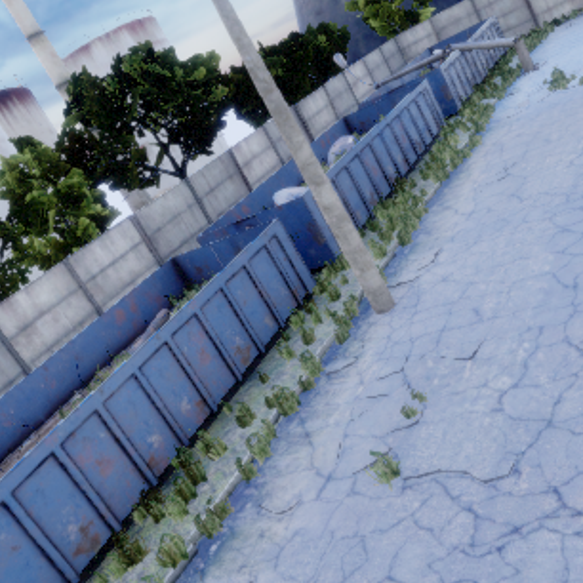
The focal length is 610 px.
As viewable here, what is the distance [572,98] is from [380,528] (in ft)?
57.7

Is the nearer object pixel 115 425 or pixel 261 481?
pixel 261 481

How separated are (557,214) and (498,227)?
1379 mm

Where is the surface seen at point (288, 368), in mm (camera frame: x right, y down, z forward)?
(-52, 1609, 13239)

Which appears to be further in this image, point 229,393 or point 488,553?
point 229,393

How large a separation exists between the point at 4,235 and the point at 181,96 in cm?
1060

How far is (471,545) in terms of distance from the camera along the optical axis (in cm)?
695

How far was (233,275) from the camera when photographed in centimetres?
1389

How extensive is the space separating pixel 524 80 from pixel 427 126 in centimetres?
593

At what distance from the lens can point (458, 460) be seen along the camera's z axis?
26.6 feet

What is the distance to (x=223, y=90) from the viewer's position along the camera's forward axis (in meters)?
28.4

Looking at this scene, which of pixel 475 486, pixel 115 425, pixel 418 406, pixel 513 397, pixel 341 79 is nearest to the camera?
pixel 475 486

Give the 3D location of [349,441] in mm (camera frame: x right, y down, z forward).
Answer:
(930, 2334, 9833)

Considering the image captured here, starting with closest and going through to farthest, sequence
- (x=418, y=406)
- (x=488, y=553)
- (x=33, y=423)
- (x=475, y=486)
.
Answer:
(x=488, y=553) → (x=475, y=486) → (x=418, y=406) → (x=33, y=423)

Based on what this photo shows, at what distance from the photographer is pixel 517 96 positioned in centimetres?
2430

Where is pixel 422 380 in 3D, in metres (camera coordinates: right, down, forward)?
(2.16, 1.42, 10.14)

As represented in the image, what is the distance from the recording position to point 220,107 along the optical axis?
30093 mm

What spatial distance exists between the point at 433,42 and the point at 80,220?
27049mm

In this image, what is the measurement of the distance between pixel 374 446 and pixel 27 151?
767 inches

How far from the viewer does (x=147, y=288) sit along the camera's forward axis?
1736cm

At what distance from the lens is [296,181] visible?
934 inches

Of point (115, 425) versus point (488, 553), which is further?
point (115, 425)

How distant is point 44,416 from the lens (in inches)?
570
